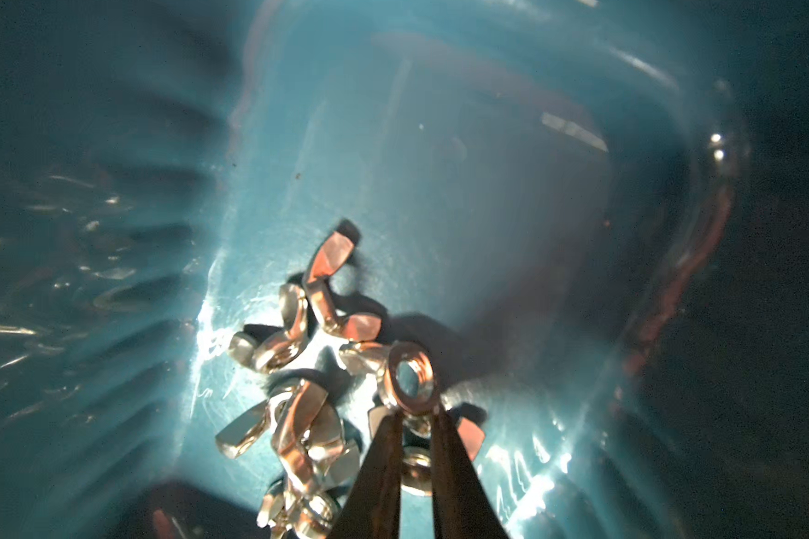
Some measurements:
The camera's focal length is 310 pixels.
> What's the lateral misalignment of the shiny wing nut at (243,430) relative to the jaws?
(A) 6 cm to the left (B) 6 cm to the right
A
